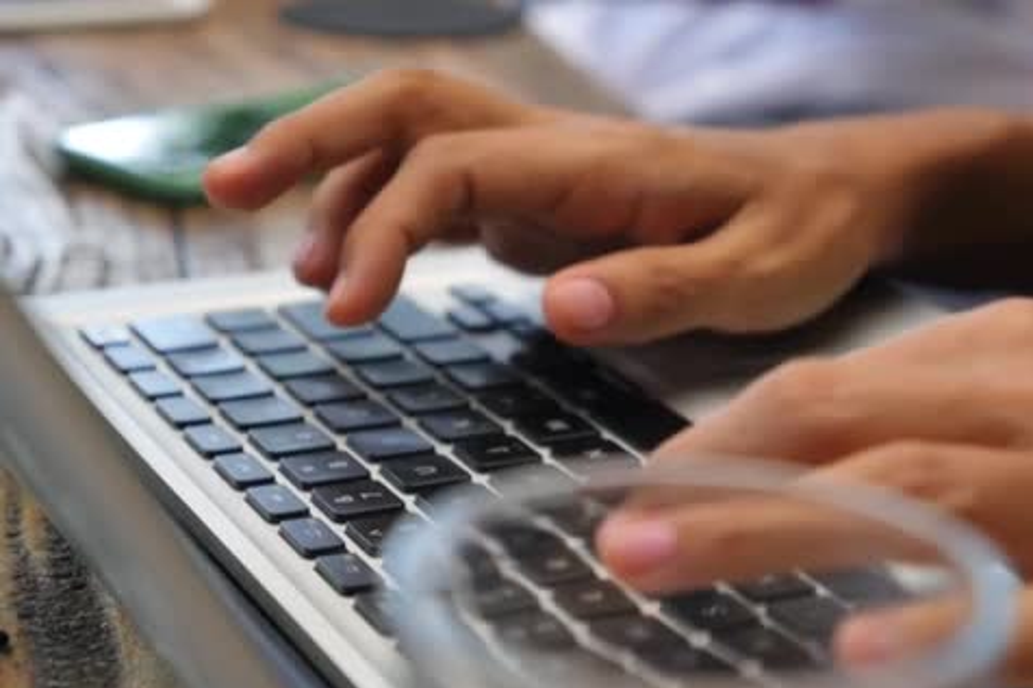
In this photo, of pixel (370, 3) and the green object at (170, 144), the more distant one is pixel (370, 3).
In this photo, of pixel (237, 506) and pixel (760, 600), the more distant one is pixel (237, 506).
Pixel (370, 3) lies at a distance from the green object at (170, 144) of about 25.1 cm.
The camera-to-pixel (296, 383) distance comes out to 69.4 cm.
